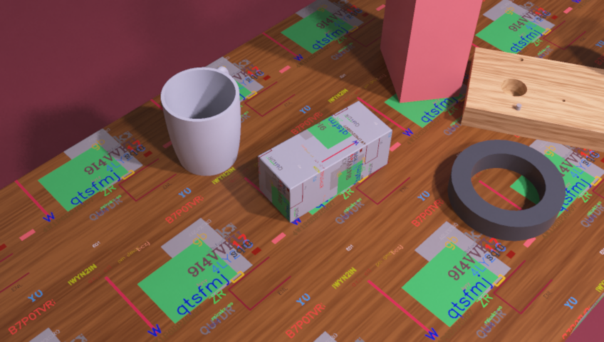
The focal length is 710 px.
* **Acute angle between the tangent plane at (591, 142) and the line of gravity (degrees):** 0
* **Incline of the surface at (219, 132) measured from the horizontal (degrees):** 89
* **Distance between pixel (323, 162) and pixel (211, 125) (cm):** 11.6
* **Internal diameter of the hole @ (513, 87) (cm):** 3.0
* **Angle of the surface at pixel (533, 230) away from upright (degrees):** 0
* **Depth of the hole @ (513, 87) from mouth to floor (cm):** 1.9
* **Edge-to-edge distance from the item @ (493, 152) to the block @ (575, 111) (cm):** 3.4
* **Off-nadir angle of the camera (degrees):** 40
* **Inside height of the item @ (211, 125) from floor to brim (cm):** 8.8
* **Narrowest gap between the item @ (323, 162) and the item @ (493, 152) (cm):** 6.8
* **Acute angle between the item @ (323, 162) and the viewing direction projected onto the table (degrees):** 52
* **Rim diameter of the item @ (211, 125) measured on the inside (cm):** 7.1
